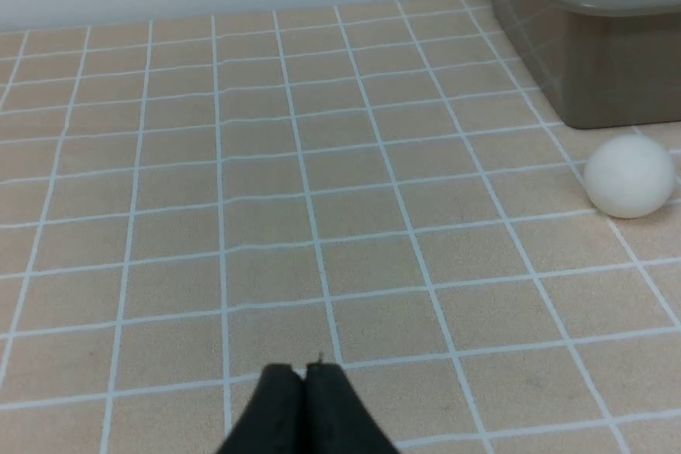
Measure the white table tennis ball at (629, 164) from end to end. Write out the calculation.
Actual size ≈ 4.0 cm
Endpoints: (629, 134), (629, 217)
Size in pixels = 217 − 134 = 83 px
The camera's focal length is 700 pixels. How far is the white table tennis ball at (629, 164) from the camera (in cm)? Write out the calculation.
Depth = focal length × actual size / size in pixels = 700 × 4.0 / 83 = 33.7 cm
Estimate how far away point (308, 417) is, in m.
0.096
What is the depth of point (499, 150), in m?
0.397
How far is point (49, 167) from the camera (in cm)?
41.1
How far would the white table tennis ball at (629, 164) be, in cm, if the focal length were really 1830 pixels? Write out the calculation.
Depth = focal length × actual size / size in pixels = 1830 × 4.0 / 83 = 88.2 cm
